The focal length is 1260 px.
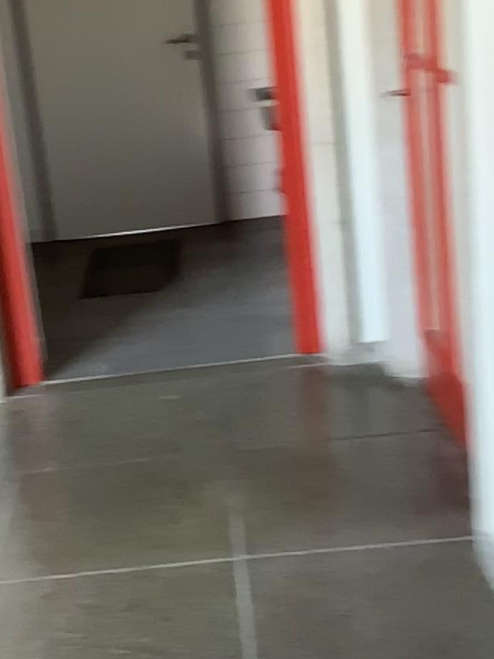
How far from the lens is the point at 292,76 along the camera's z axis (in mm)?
4296

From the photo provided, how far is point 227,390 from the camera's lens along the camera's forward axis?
4398mm

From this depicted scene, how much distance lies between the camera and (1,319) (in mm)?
4510

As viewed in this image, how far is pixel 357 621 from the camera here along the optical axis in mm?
2926

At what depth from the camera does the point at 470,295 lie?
317 cm

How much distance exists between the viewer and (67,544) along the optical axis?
3.40 m

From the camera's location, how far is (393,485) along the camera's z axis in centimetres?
360

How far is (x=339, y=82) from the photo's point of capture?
4.31 m

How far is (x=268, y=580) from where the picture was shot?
314cm
